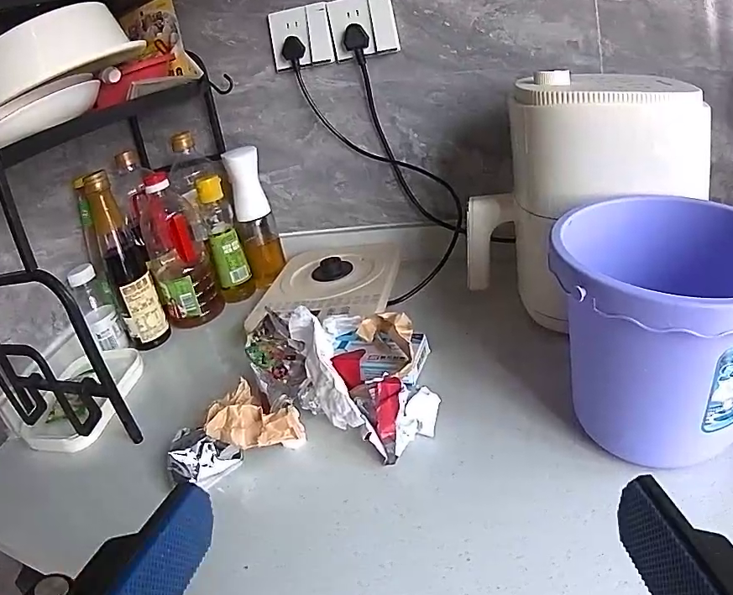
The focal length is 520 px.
[request] How far does the camera sit from point [530, 29], in cm? No need to be exact. Just the number.
[reply] 57
[request] need distance point [697, 40] to point [651, 436]
I need it in cm. No need to be exact. Just the number.
[reply] 52
[request] What's the distance to point [651, 436] from the camera position, in cm? No need to be exact. Just the number.
[reply] 32
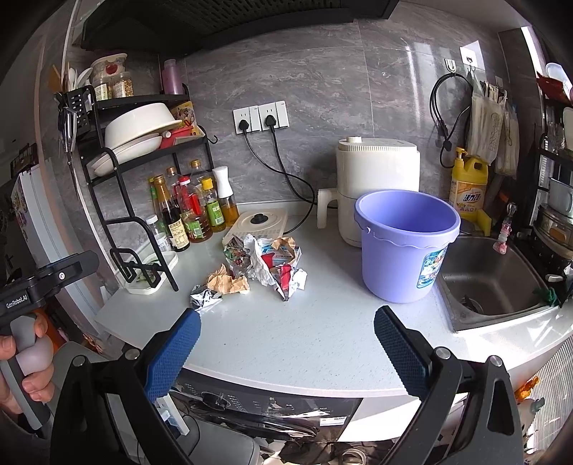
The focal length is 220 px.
[request] How far does the camera sit from point [212, 320], in cm? No need to be exact. Just the number.
[reply] 40
[request] need distance point [267, 107] to point [212, 320]
I need it in cm. No need to be exact. Just the number.
[reply] 61
[request] What's the distance to point [345, 380] from the camera position, in cm? No need to be exact. Just the number.
[reply] 27
